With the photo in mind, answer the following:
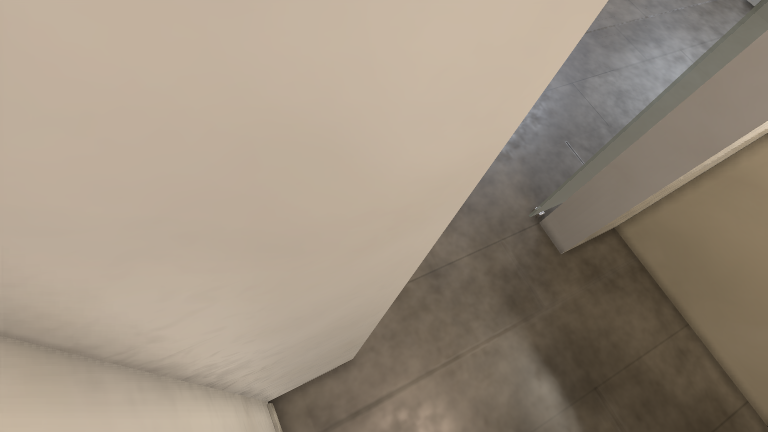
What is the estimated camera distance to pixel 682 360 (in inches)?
56.43

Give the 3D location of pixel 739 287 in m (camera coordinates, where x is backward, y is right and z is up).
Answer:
(-1.298, 1.191, -0.240)

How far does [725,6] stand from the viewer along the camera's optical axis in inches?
104.85

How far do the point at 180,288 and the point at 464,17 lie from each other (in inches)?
7.67

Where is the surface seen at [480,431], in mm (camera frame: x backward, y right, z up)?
(-1216, 303, -676)

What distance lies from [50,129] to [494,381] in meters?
1.399

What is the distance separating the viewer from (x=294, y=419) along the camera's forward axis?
115.0 centimetres

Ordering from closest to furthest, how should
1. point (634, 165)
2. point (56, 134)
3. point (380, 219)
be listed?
point (56, 134)
point (380, 219)
point (634, 165)

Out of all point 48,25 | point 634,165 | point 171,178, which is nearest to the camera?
point 48,25

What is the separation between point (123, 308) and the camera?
0.667ft

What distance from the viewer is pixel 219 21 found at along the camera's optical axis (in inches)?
3.74

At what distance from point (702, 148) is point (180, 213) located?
122.0 centimetres

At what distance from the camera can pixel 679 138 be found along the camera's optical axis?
101.8 centimetres

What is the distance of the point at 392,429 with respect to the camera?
1.180 m

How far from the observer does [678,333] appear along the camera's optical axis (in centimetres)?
148.1

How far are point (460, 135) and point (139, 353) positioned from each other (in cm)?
26.5

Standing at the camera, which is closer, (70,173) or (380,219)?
(70,173)

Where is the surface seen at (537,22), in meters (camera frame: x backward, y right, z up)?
(-0.155, 0.061, 0.077)

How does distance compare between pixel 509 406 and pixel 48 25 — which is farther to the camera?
pixel 509 406

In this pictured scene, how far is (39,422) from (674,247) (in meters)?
1.782

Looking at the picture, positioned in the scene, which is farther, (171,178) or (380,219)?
(380,219)

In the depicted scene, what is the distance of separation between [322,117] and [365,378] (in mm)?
1221

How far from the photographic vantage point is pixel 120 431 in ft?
0.797
